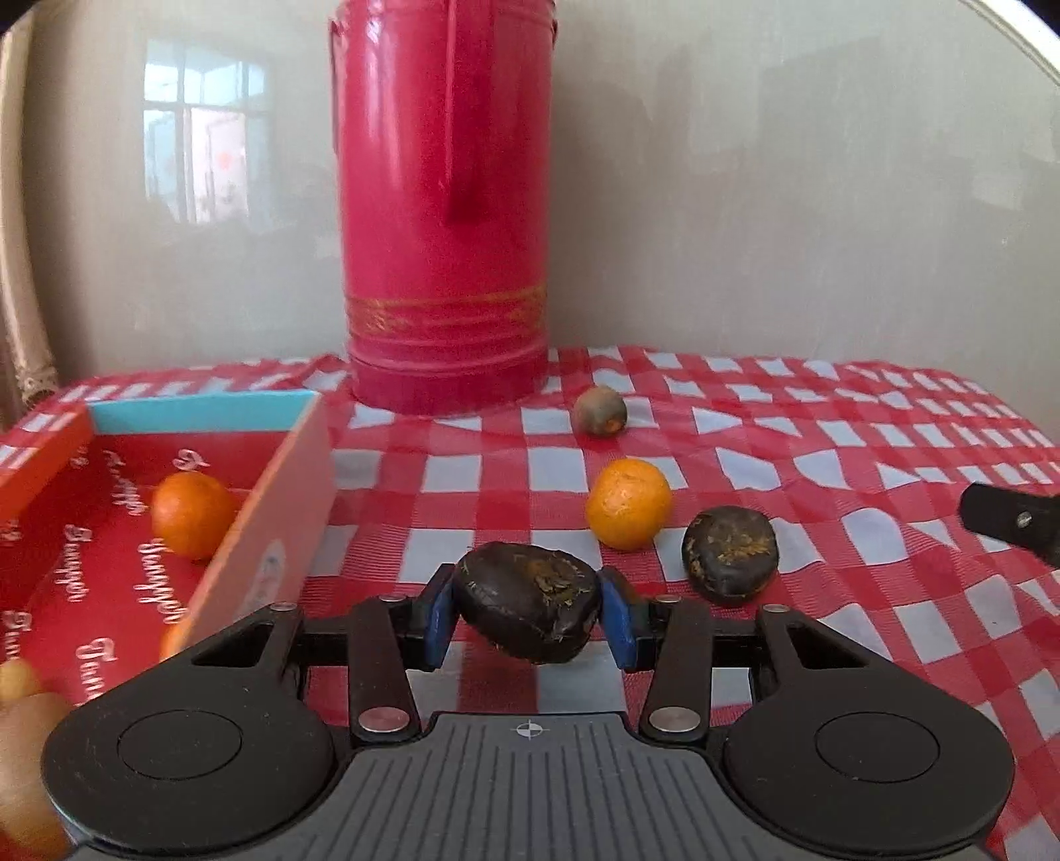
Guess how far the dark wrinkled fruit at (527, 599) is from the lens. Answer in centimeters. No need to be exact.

12 cm

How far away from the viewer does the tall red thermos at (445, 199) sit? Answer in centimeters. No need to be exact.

24 cm

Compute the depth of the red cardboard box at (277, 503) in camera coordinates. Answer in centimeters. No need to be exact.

16 cm

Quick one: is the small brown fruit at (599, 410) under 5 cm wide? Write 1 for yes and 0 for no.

1

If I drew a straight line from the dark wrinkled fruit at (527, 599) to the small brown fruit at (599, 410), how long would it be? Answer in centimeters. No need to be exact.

18 cm

